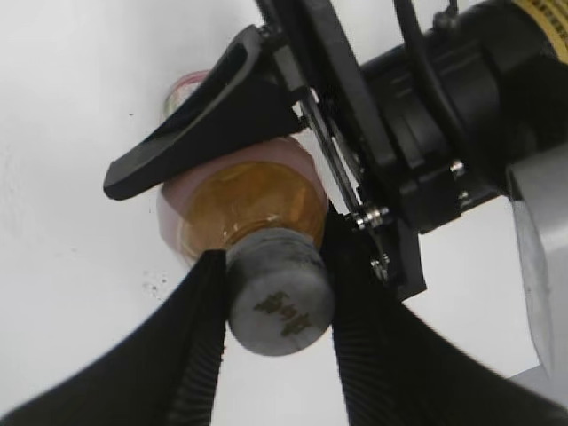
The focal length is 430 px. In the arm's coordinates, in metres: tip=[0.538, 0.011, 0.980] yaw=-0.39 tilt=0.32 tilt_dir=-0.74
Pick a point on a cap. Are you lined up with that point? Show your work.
Cap: at (280, 303)
Going straight down, the gripper lands at: (281, 287)
Gap right in the image ≈ -0.005 m
Gap up in the image ≈ 0.008 m, after correcting for the viewing angle (in raw pixels, the point is below the landing spot)
Image right, in the arm's axes = (cos(yaw), sin(yaw)) = (cos(-0.39), sin(-0.39)) = (0.925, -0.380)
Image up, in the arm's axes = (-sin(yaw), cos(yaw)) = (0.380, 0.925)
Move = gap right × image right + gap up × image up = -0.005 × (0.925, -0.380) + 0.008 × (0.380, 0.925) = (-0.002, 0.009) m
New position = tip + move = (0.538, 0.011) + (-0.002, 0.009) = (0.536, 0.020) m
Distance to move = √((-0.002)² + 0.009²) = 0.009 m
Lined up (within 0.02 m)? 0.009 < 0.02, so yes
